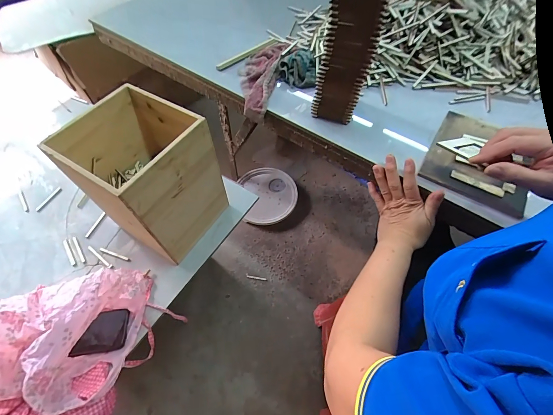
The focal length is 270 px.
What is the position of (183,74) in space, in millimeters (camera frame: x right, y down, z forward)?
(-229, -326, 673)

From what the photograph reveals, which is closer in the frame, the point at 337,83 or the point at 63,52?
the point at 337,83

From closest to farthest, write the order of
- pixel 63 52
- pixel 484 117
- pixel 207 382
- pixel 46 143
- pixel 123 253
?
pixel 46 143 → pixel 484 117 → pixel 123 253 → pixel 207 382 → pixel 63 52

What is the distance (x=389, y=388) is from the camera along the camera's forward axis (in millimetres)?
207

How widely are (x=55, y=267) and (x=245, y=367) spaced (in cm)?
63.8

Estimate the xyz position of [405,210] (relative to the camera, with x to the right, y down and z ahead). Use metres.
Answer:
(0.219, 0.005, 0.464)

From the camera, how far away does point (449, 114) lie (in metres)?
0.548

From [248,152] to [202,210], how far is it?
2.743ft

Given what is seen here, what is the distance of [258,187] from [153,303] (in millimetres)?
785

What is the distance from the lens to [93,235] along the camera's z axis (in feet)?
2.214

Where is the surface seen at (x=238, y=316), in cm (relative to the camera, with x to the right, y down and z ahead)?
(-13.8, 39.8, 99.6)

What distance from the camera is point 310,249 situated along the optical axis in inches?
45.18

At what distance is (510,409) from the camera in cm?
12.8

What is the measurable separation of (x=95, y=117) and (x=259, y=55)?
0.380 meters

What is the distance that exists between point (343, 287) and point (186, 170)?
2.614 ft

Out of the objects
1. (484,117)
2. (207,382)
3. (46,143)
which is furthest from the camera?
(207,382)

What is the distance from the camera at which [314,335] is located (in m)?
0.967

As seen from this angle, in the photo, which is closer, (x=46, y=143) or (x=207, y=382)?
(x=46, y=143)

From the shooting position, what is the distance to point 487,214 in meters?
0.428

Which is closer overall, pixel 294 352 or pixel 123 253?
pixel 123 253

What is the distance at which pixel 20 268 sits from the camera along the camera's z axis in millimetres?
635

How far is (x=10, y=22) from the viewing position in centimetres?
107.9

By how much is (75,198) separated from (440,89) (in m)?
0.930
